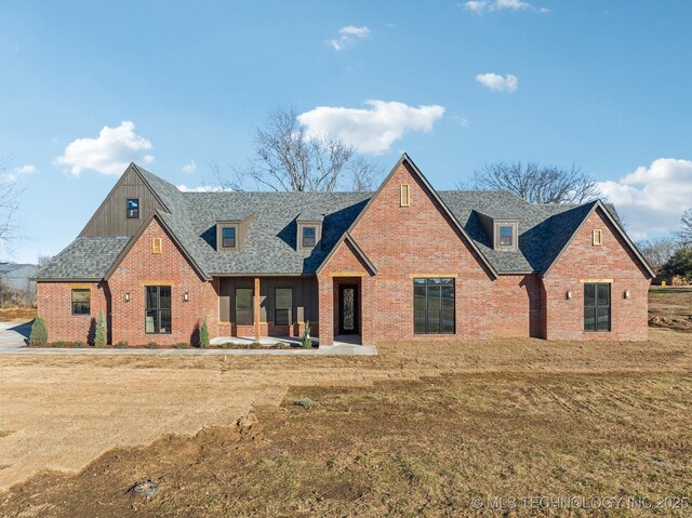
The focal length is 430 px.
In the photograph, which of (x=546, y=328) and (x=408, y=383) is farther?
(x=546, y=328)

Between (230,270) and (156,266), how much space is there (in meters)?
3.57

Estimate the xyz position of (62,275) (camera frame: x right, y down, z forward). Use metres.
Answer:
(-14.36, 0.82, 21.98)

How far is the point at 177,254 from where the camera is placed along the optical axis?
21.3 metres

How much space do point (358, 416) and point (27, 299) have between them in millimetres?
50909

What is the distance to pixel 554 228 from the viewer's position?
24.4 meters

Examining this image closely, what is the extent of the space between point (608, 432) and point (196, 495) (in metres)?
8.59

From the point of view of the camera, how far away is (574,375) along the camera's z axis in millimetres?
15117

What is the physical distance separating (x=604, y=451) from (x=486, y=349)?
1131 cm

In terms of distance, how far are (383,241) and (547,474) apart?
50.3 ft

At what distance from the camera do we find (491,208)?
25938 millimetres

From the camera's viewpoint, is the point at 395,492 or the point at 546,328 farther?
the point at 546,328

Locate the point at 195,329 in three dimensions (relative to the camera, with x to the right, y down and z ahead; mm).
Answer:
(-7334, 3417, 21125)

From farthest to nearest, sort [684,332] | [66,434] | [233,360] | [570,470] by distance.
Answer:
[684,332] > [233,360] > [66,434] > [570,470]

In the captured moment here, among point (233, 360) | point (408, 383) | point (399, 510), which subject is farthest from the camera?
point (233, 360)

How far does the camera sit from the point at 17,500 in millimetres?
6895

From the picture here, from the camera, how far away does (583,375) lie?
1512 centimetres

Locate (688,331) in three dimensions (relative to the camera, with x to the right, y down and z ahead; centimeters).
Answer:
(2017, 427, 2561)

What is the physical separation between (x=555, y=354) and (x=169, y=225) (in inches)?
746

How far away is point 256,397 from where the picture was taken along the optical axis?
12.4m

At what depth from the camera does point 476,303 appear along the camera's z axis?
21.9 metres

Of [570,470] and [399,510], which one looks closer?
[399,510]

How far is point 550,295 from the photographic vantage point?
73.2 ft
